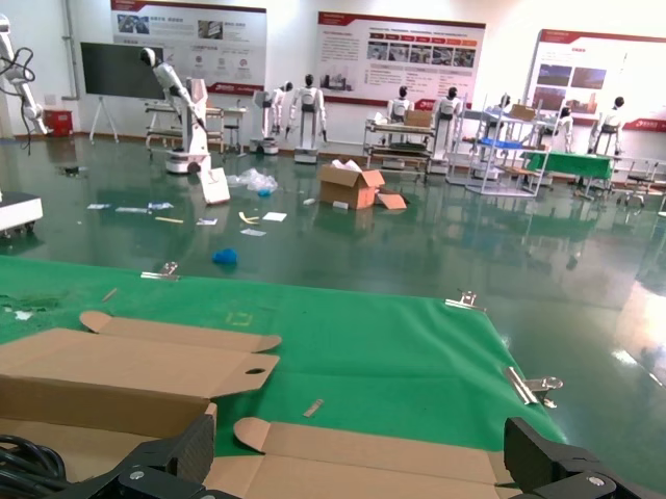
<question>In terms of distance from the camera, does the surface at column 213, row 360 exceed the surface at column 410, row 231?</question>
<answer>Nope</answer>
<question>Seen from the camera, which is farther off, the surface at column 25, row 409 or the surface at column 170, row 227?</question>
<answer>The surface at column 170, row 227</answer>
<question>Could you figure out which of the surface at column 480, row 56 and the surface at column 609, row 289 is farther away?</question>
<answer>The surface at column 480, row 56</answer>
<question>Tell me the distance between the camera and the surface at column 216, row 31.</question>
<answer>About 657 cm</answer>
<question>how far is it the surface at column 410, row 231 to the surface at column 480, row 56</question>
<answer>About 390 cm</answer>
